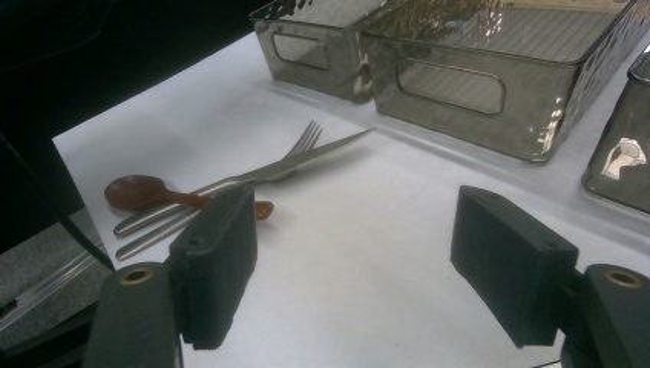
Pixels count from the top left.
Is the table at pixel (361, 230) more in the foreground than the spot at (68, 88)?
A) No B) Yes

B

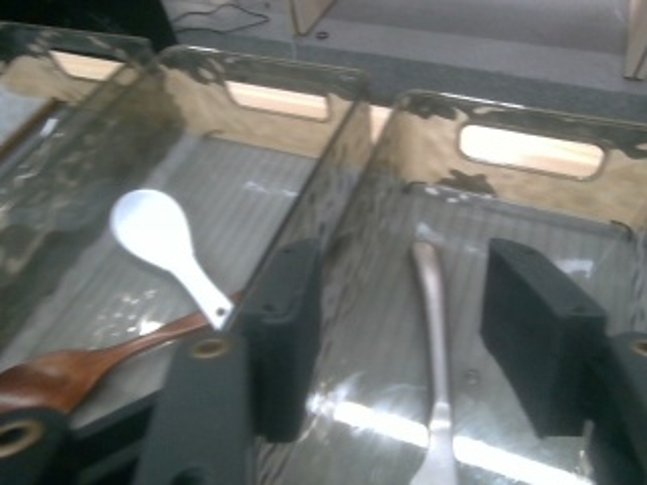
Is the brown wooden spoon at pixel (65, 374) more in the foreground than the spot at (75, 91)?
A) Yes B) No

A

